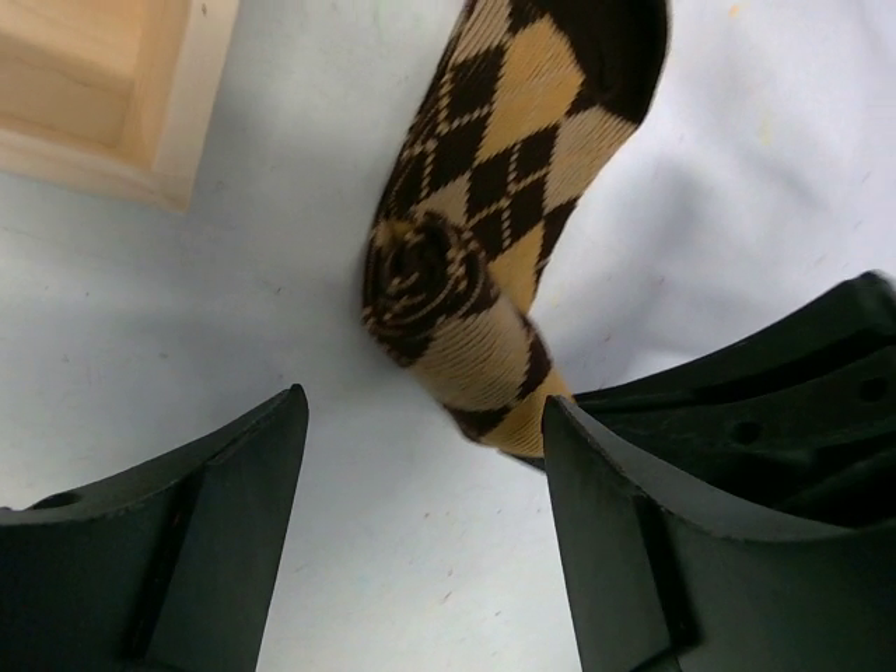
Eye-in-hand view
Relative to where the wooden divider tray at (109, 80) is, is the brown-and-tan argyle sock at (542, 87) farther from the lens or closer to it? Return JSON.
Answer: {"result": "farther"}
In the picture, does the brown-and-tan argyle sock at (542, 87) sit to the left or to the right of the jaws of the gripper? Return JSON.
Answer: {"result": "right"}
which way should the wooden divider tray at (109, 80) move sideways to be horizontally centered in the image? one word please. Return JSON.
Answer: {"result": "right"}
